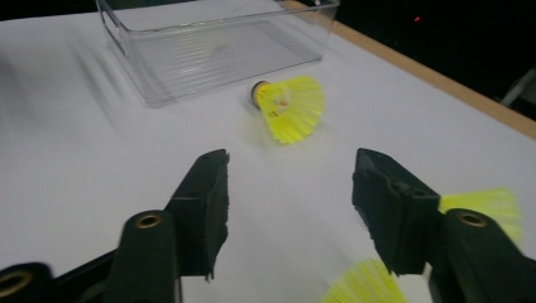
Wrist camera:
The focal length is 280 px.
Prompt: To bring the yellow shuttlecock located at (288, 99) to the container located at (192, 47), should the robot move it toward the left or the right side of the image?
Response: left

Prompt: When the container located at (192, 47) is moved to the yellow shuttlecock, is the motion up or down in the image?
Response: down

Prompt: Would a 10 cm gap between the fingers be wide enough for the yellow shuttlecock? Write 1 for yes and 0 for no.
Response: 1

